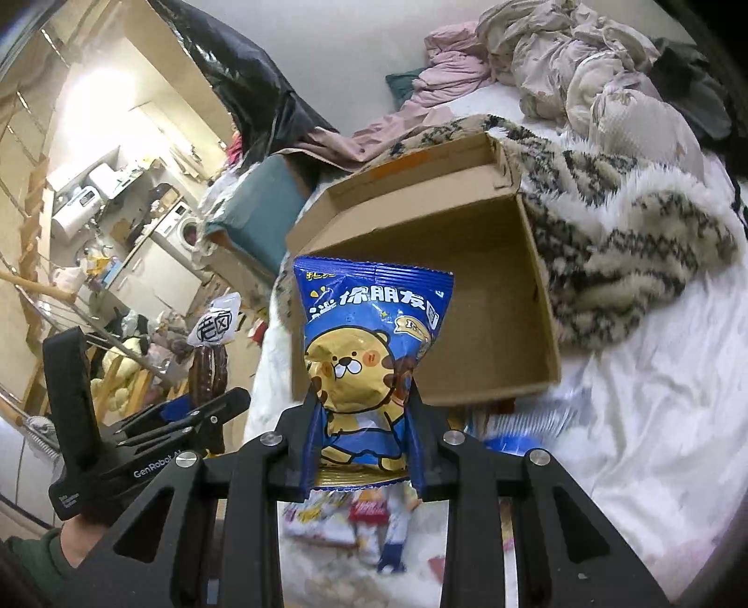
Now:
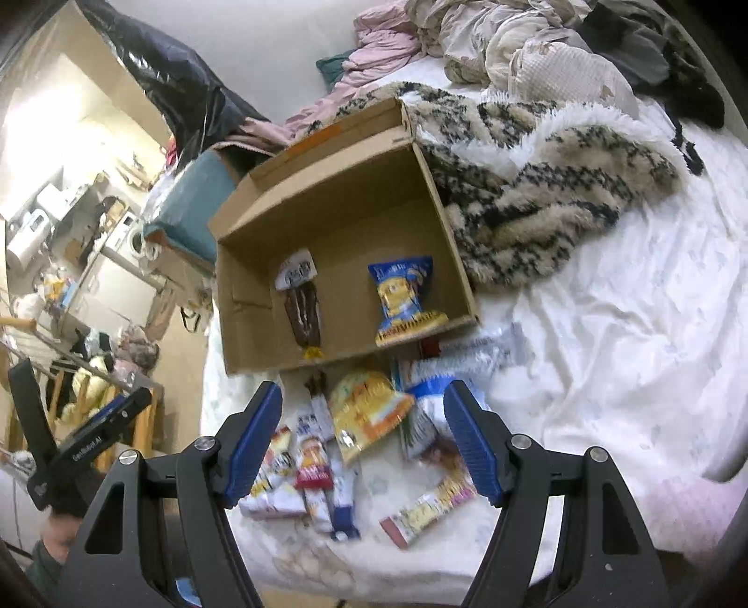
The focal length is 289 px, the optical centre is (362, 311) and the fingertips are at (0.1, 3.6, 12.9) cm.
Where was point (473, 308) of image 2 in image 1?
[560, 373]
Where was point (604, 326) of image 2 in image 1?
[661, 397]
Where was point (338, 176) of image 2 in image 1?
[437, 215]
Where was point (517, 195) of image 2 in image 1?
[604, 261]
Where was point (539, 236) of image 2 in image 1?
[618, 305]
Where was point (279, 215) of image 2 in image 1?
[365, 242]
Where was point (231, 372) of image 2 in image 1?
[297, 394]
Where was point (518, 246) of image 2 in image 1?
[597, 311]
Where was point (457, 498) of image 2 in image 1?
[507, 545]
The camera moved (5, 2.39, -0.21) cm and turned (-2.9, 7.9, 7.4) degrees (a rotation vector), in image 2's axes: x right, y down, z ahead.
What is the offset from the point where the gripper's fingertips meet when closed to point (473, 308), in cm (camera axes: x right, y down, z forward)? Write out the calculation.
Match in image 1: (560, 373)
Lens distortion: too large to triangulate
Depth by eye ≈ 21.3 cm
Right of the camera ≈ 8.7 cm
Down from the camera ≈ -0.2 cm
From the fingertips = (right, down, depth) − fingertips = (8.7, -0.2, 21.3) − (0.1, 3.6, 12.9) = (8.6, -3.8, 8.4) cm
Would closing now pinch that exact spot? no
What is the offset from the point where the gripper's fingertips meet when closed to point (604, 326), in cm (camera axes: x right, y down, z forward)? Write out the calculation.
Match in image 1: (661, 397)
Lens distortion: too large to triangulate
Depth by eye ≈ 20.1 cm
Right of the camera ≈ 22.9 cm
Down from the camera ≈ 1.4 cm
From the fingertips = (right, down, depth) − fingertips = (22.9, 1.4, 20.1) − (0.1, 3.6, 12.9) = (22.8, -2.2, 7.2) cm
Would closing now pinch that exact spot? no
